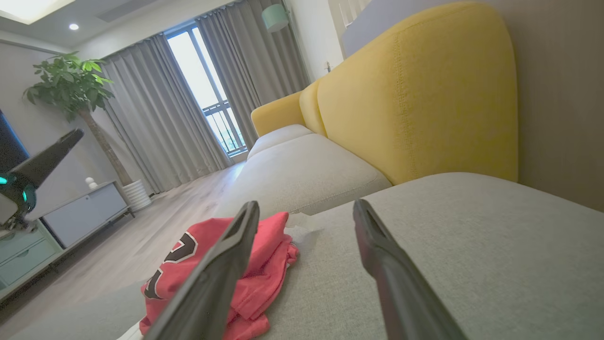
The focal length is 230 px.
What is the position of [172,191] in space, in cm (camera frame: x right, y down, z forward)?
(-191.7, 4.2, 342.1)

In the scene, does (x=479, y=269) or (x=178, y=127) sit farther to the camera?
(x=178, y=127)

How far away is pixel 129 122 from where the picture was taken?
3356mm

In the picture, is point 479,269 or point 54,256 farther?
point 54,256

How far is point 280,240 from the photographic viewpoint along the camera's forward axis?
33.1cm

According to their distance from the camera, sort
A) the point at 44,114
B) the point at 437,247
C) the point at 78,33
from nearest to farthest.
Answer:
the point at 437,247 → the point at 44,114 → the point at 78,33

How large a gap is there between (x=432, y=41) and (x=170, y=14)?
12.286 ft

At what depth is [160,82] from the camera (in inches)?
128.47

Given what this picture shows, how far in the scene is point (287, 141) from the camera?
1.517 meters

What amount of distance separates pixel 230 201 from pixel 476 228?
67.1 centimetres

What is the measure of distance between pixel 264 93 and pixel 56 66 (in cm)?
235.8

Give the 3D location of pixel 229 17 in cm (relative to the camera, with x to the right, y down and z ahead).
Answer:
(-98.7, -231.8, 309.2)

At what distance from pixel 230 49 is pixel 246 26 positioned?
376mm

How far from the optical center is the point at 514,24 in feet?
1.576

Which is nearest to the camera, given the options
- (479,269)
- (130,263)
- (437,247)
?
(479,269)

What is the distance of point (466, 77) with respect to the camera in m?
0.490

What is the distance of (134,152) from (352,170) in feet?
12.875

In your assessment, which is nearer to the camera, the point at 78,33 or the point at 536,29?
the point at 536,29

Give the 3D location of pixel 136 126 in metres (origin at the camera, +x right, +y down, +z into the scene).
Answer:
(-2.453, -0.923, 3.384)

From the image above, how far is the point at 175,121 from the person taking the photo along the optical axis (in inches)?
135.30

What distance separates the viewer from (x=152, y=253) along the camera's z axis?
154.5cm

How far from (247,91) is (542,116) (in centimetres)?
343.9

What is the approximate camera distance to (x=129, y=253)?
168.9cm
